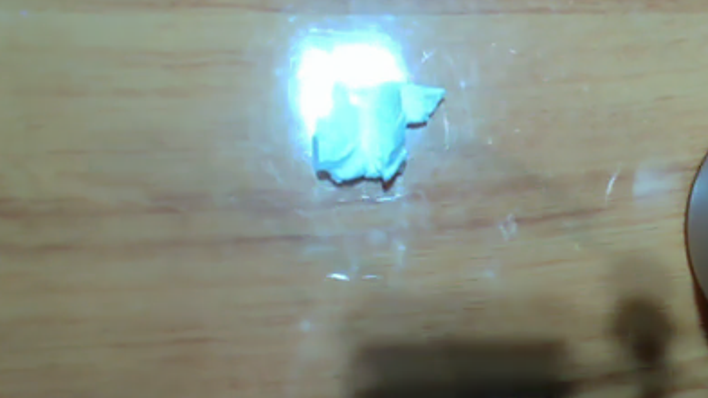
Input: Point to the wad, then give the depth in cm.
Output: (x=361, y=121), 36 cm
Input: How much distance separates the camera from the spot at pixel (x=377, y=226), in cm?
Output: About 37 cm.
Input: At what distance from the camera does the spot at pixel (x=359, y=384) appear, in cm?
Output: The camera is 37 cm from the spot at pixel (x=359, y=384).
